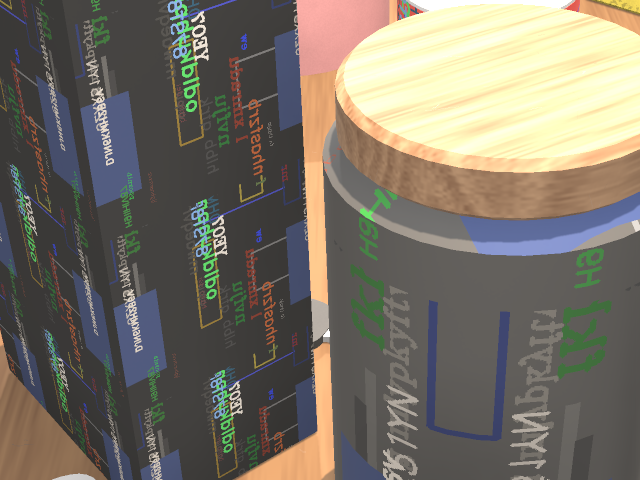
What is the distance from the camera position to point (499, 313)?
0.862 ft

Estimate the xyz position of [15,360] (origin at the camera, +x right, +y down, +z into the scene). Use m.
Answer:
(-0.102, 0.040, 0.413)

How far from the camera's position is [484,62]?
281 millimetres

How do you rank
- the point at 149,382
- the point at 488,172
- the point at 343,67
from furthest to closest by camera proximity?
1. the point at 149,382
2. the point at 343,67
3. the point at 488,172

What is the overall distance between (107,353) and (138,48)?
0.297 ft

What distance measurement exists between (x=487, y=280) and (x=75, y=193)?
109 millimetres

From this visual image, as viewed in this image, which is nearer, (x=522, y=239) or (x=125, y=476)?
(x=522, y=239)

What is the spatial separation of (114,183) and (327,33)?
0.995ft

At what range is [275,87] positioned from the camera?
1.042 feet

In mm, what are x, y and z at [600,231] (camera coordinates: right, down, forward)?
(58, -2, 256)

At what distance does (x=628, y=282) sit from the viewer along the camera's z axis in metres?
0.267

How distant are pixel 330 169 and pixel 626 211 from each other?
67 millimetres

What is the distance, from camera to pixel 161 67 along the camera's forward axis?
0.292m

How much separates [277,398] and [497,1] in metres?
0.134

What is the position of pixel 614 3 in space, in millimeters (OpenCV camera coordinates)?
(153, -123, 642)

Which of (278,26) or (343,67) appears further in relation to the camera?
(278,26)

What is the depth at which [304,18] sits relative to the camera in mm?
577

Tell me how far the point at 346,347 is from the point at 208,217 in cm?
5.4

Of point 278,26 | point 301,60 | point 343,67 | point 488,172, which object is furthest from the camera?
point 301,60

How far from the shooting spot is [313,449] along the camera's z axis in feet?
1.276

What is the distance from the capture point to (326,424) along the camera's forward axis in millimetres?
398

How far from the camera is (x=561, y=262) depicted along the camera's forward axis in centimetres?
25.5
